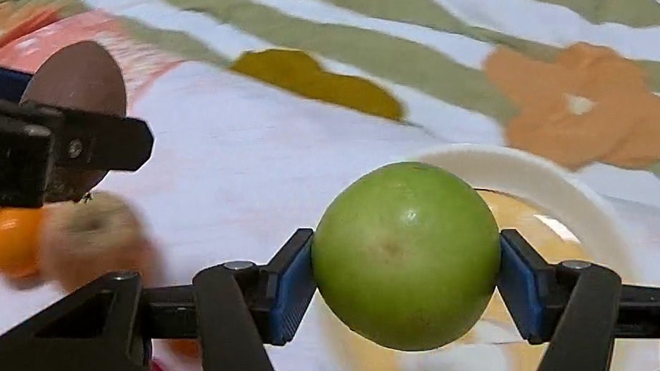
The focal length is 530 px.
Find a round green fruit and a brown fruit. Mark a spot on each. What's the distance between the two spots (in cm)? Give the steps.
Round green fruit: pixel (404, 250), depth: about 11.3 cm
Brown fruit: pixel (91, 237), depth: about 25.0 cm
Gap across the image: about 17.4 cm
Depth gap = 25.0 - 11.3 = 13.7 cm
Total distance = sqrt(gap across the image^2 + depth gap^2) = sqrt(17.4^2 + 13.7^2) = 22.1 cm
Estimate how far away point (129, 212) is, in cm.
27.5
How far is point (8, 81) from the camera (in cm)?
16.2
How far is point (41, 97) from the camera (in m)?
0.14
